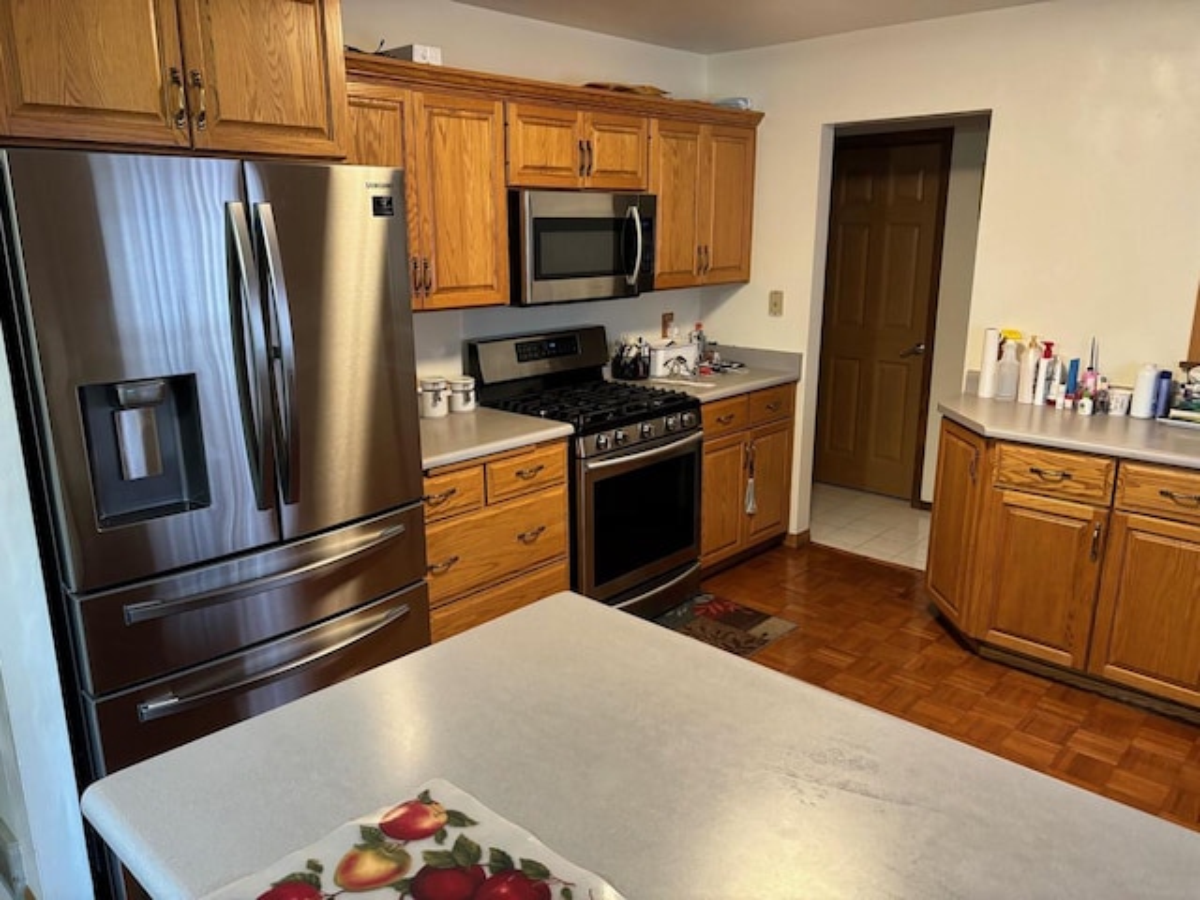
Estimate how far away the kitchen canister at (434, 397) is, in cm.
316.4
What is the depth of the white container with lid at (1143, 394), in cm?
316.4
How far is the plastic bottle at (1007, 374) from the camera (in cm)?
353.9
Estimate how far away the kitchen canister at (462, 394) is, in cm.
325.8
